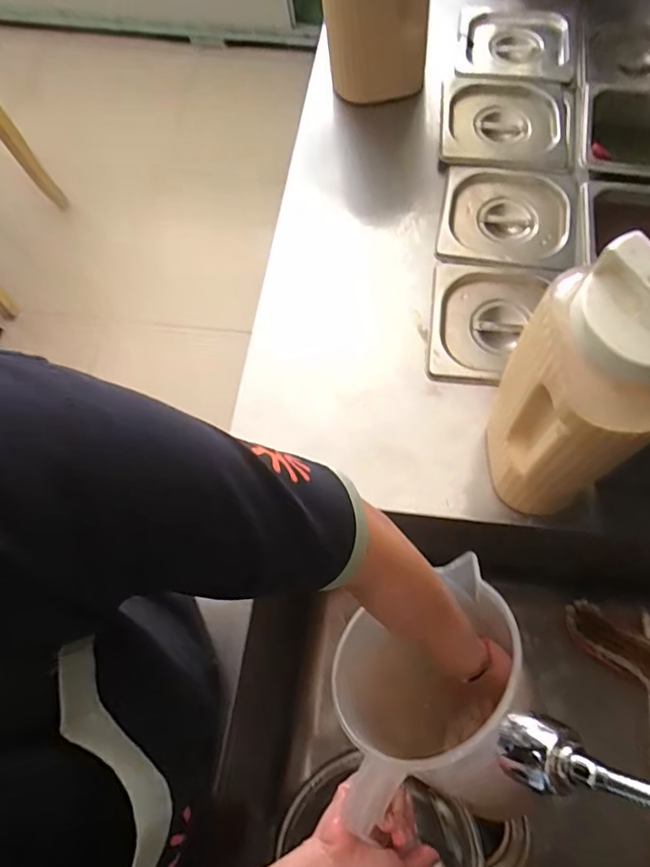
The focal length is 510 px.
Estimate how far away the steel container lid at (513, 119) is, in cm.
71.3
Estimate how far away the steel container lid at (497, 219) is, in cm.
65.9
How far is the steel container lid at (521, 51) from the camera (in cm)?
77.8
